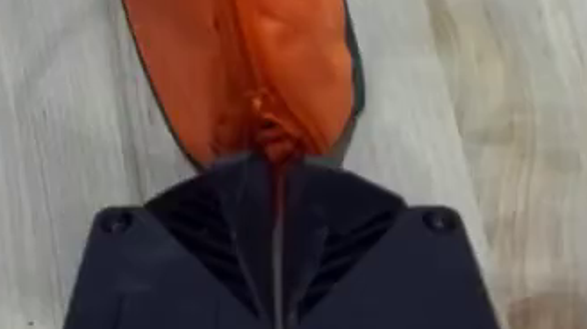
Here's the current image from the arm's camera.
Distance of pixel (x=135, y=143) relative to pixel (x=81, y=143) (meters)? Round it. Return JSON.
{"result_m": 0.02}
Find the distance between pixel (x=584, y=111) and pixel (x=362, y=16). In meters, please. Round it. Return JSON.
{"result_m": 0.10}
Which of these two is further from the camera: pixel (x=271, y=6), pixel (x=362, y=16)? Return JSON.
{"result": "pixel (x=362, y=16)"}
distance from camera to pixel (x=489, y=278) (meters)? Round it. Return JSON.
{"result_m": 0.26}
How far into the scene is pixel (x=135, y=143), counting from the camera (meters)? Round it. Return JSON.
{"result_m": 0.26}
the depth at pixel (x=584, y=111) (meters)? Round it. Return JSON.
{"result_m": 0.27}
